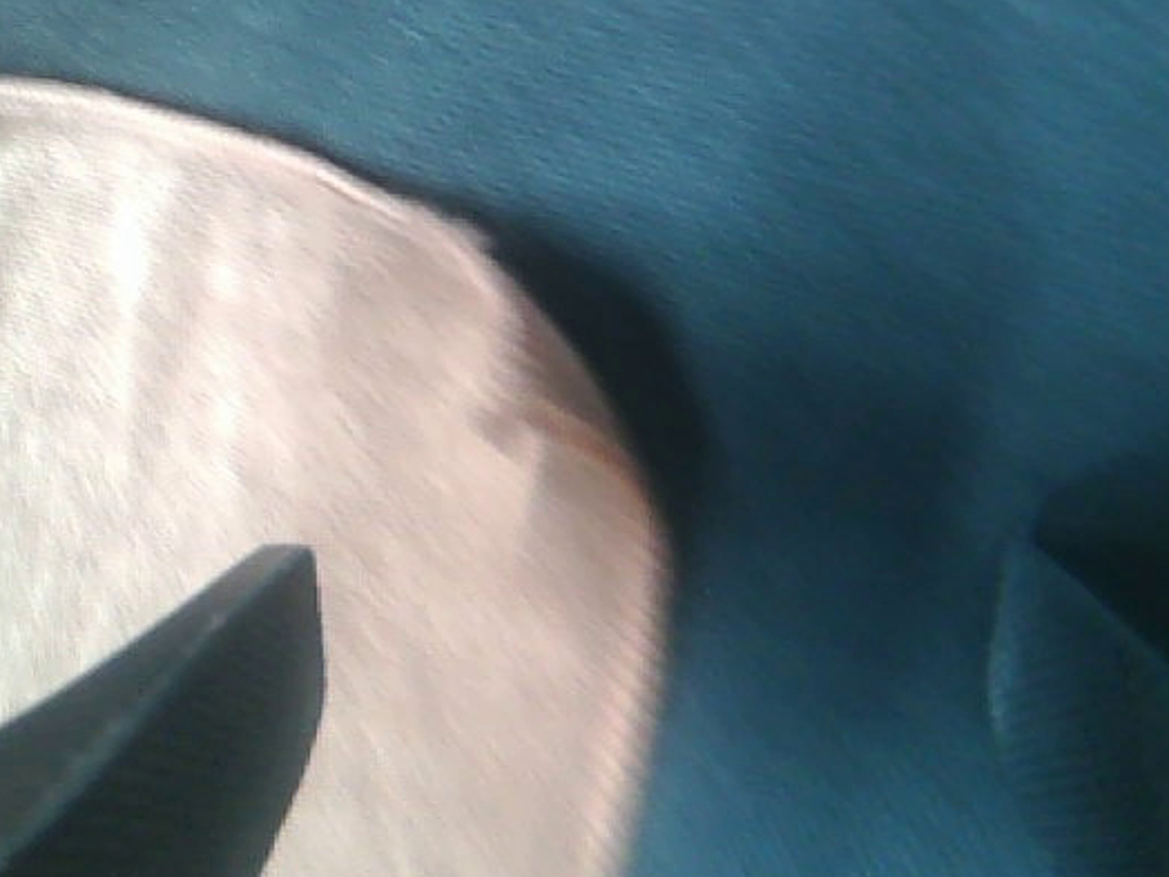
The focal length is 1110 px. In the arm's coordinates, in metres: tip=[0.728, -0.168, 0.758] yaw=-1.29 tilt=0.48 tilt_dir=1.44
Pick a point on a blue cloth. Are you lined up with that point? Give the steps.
Blue cloth: at (931, 170)
Spot straight below the gripper: (713, 571)
Offset right in the picture ≈ 0.023 m
Offset up in the picture ≈ 0.048 m
Picture right, in the arm's axes = (cos(yaw), sin(yaw)) = (cos(-1.29), sin(-1.29)) = (0.277, -0.961)
Picture up, in the arm's axes = (-sin(yaw), cos(yaw)) = (0.961, 0.277)
Move = offset right × picture right + offset up × picture up = 0.023 × (0.277, -0.961) + 0.048 × (0.961, 0.277) = (0.052, -0.009) m
New position = tip + move = (0.728, -0.168) + (0.052, -0.009) = (0.780, -0.177) m
Distance to move = √(0.052² + (-0.009)²) = 0.053 m
Lined up (within 0.02 m)? 0.053 ≥ 0.02, so no
